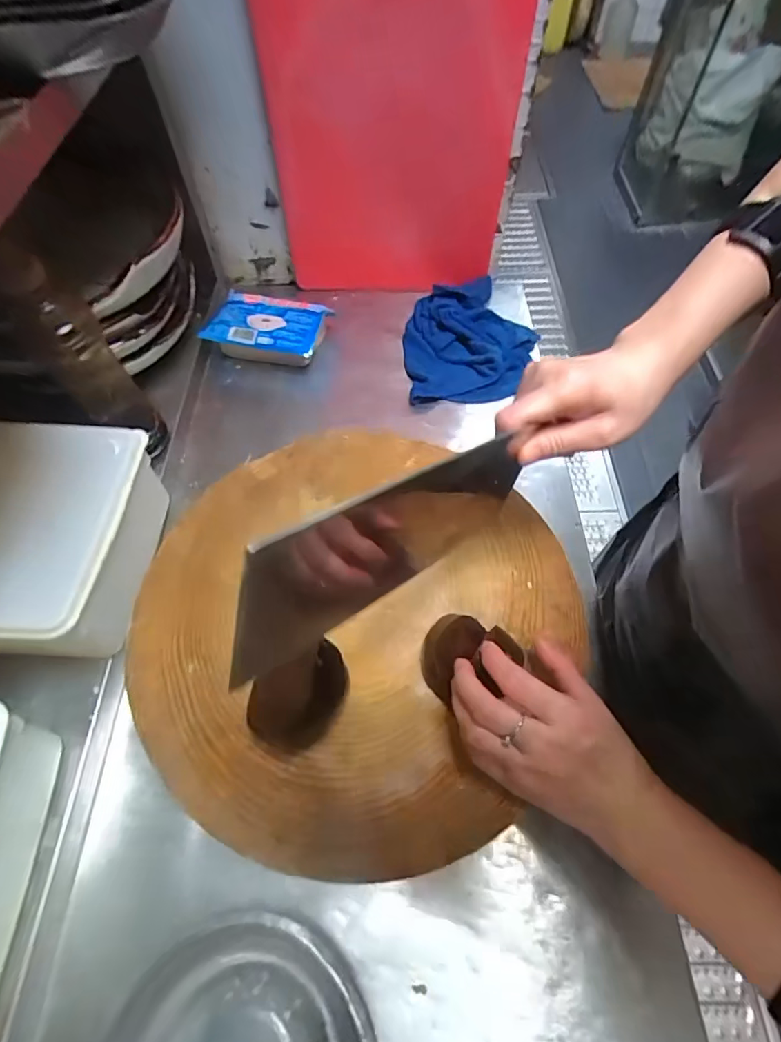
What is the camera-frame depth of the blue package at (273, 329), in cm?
68.9
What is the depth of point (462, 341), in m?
0.685
